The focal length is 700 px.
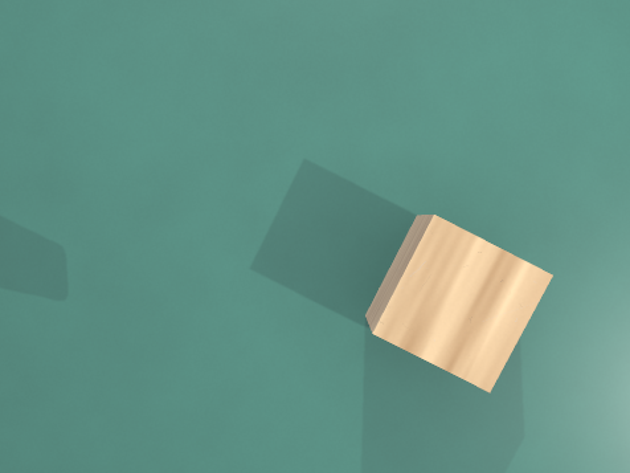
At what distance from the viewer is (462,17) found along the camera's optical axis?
0.749ft

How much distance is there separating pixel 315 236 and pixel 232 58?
0.06 metres

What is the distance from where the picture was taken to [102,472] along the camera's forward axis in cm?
23.4

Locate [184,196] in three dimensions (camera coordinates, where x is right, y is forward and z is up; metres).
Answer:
(-0.043, 0.231, 0.013)

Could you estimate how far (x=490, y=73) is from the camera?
22.9 cm

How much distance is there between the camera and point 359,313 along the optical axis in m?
0.23

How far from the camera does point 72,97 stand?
231 mm

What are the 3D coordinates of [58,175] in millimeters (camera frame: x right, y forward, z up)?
(-84, 232, 20)

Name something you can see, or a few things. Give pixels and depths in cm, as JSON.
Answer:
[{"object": "cube", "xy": [455, 300], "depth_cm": 19.3}]

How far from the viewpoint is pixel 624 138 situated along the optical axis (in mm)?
228

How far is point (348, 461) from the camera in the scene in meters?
0.23

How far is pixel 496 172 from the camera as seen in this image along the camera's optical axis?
9.03 inches
